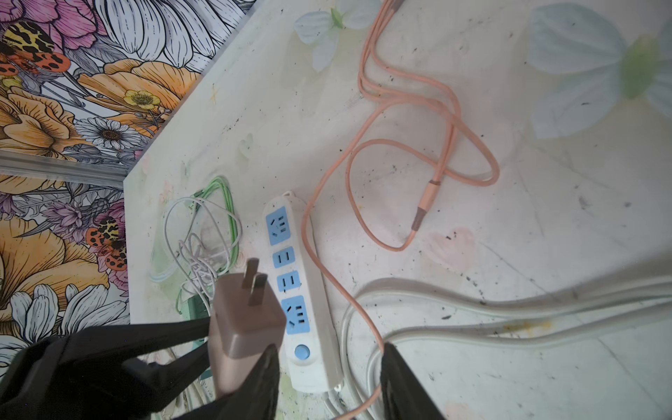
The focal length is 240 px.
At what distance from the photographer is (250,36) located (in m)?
0.35

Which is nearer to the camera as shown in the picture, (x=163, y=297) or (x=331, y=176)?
(x=331, y=176)

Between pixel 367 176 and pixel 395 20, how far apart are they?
0.447 feet

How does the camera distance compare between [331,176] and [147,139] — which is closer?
[331,176]

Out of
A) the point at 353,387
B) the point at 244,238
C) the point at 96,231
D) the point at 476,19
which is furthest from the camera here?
the point at 96,231

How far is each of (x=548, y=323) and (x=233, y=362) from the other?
19.0 centimetres

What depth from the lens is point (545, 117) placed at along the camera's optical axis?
0.16m

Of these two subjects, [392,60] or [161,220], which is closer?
[392,60]

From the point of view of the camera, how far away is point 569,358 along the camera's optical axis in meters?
0.15

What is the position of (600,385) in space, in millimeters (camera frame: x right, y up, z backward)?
(161, -90, -138)

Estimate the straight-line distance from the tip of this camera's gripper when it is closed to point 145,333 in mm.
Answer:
103

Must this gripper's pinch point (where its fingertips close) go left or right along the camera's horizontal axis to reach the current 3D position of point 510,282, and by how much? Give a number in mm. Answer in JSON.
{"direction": "right", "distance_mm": 128}

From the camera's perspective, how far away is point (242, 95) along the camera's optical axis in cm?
35.7

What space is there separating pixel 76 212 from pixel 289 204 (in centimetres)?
77.4

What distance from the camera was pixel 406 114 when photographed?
21.0 centimetres

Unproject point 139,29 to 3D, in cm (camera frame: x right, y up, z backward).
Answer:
(-30.3, 28.9, -37.5)

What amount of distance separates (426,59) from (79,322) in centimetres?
91.4

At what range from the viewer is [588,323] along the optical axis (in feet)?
0.47

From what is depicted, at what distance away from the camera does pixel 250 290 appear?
0.384 feet

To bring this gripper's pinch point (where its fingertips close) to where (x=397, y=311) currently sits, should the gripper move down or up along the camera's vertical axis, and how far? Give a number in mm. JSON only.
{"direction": "down", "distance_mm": 24}

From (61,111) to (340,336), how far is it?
2.317 feet

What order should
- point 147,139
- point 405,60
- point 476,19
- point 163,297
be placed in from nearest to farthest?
point 476,19 → point 405,60 → point 163,297 → point 147,139

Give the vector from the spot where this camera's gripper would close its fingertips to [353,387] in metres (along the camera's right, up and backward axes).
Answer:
(0.025, -0.102, -0.138)

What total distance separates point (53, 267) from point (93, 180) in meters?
0.24

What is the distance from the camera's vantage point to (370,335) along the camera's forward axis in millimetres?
224

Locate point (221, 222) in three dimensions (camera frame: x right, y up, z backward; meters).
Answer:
(-0.176, -0.001, -0.383)

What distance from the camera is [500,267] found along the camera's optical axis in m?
0.17
